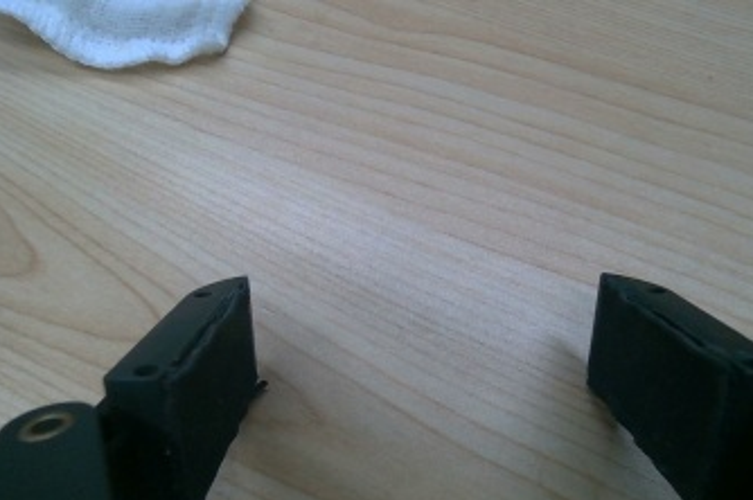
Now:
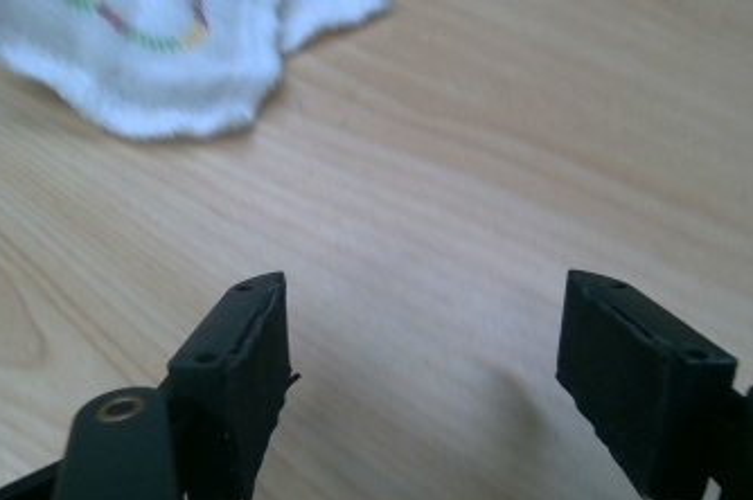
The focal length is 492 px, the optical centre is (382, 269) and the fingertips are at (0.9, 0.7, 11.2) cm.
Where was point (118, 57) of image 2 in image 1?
out of view
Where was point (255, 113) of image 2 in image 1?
[228, 39]
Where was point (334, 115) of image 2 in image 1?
[306, 38]
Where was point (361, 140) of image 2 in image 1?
[334, 56]
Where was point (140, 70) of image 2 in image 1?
[110, 1]
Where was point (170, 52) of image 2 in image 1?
out of view
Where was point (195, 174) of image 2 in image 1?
[172, 97]
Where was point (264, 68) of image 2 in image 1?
out of view
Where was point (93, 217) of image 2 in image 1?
[74, 141]
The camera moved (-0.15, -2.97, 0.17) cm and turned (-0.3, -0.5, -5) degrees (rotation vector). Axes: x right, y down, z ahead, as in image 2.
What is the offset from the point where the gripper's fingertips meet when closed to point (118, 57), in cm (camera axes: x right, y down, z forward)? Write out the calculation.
In image 1: out of view, so can't triangulate
Depth ≈ 15.2 cm
Right of the camera = (x - centre x) × depth / focal length = (118 - 382) × 15.2 / 492 = -8.2 cm
Down from the camera = (y - centre y) × depth / focal length = (57 - 269) × 15.2 / 492 = -6.5 cm
Offset = (right, down, depth) - fingertips = (-8.2, -6.5, 15.2) - (0.9, 0.7, 11.2) = (-9.1, -7.2, 4.0) cm
Between the fingers? no
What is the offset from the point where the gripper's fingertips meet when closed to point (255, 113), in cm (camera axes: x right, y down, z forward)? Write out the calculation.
In image 1: (228, 39)
Lens distortion: small
With the camera's turn undone = (228, 39) rotated by (0.3, 0.5, 5) degrees = (253, 24)
Shift in y = 24 - 113 = -89 px
Pixels from centre = 24 - 269 = -245 px
Depth = (focal length × move down - pixels from centre × move ahead) / shift = (492 × (-2.97) - (-245) × 0.17) / (-89) = (-1461.24 - (-41.65)) / (-89) = -1419.59 / (-89) = 16.0 cm
Right of the camera = (x - centre x) × depth / focal length = (255 - 382) × 16.0 / 492 = -4.1 cm
Down from the camera = (y - centre y) × depth / focal length = (113 - 269) × 16.0 / 492 = -5.1 cm
Offset = (right, down, depth) - fingertips = (-4.1, -5.1, 16.0) - (0.9, 0.7, 11.2) = (-5.0, -5.8, 4.8) cm
Between the fingers? no
